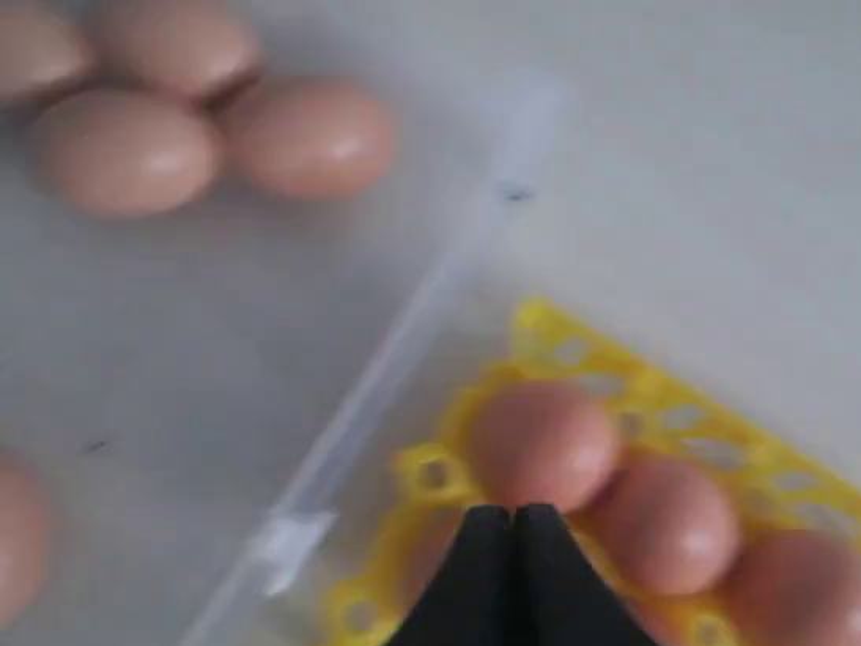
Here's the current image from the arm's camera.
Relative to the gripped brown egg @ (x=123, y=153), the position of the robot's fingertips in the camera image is lower.
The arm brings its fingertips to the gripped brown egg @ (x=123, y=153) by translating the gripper 11.4 centimetres left, 4.6 centimetres up and 14.3 centimetres forward.
